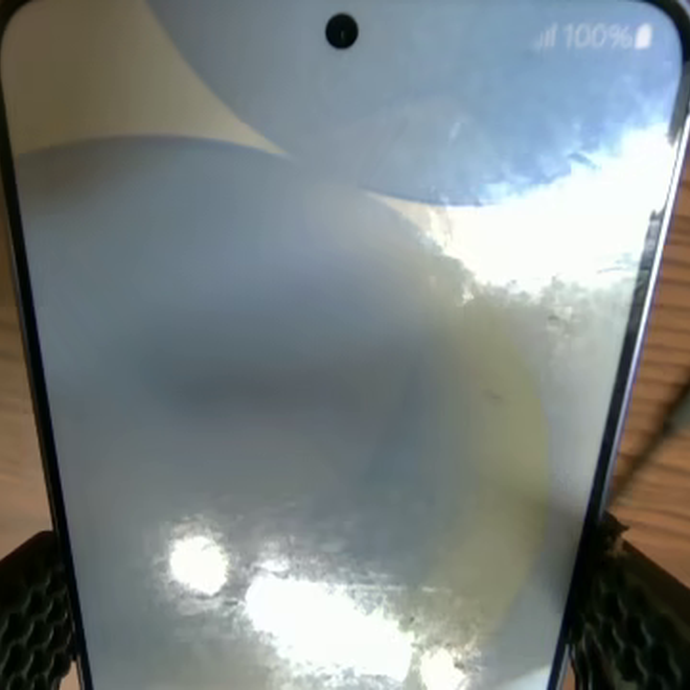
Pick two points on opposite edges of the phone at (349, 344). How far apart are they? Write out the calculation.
Physical span ~ 7.6 cm
Edges: (25, 344), (639, 344)
Span in pixels = 639 - 25 = 614 px
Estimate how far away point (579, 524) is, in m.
0.09
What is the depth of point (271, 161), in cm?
6.8
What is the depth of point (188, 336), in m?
0.07
